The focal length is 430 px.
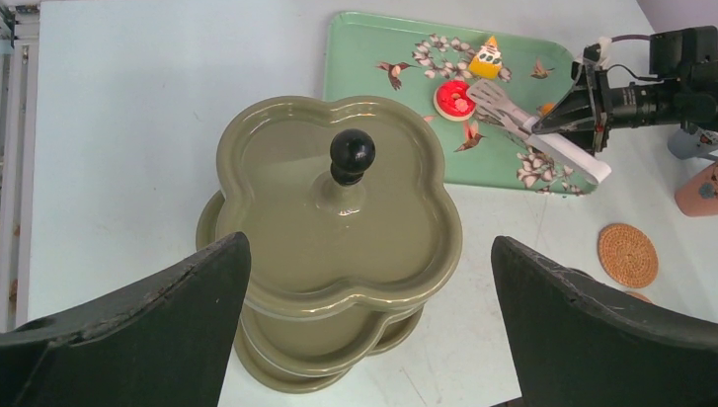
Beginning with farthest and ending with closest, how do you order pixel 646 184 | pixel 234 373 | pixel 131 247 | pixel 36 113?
pixel 646 184
pixel 36 113
pixel 131 247
pixel 234 373

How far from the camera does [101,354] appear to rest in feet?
0.23

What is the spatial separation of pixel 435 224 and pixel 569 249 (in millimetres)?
395

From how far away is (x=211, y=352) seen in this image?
116mm

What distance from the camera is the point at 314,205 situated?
322 mm

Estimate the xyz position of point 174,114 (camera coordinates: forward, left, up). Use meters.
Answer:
(0.615, 0.265, 0.129)

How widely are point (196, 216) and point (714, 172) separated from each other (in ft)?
2.46

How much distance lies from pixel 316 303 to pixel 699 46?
547mm

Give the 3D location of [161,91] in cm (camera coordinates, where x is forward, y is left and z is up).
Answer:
(62.5, 28.9, 16.4)

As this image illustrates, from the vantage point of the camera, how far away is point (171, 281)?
0.331ft

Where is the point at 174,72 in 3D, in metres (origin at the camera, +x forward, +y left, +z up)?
(0.639, 0.277, 0.197)

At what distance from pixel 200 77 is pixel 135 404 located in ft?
2.09

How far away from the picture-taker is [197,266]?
11.0 centimetres

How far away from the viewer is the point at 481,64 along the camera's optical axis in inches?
27.43

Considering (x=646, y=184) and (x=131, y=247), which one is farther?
(x=646, y=184)

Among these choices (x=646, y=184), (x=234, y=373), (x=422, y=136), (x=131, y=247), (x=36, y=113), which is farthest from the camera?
(x=646, y=184)

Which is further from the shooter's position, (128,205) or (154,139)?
(154,139)

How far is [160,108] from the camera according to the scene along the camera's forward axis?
2.018 ft

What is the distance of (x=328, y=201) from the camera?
1.049ft

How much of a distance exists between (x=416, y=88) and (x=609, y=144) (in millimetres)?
350

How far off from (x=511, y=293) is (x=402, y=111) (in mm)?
260

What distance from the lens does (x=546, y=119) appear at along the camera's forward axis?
0.57 meters

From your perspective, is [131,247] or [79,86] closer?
[131,247]
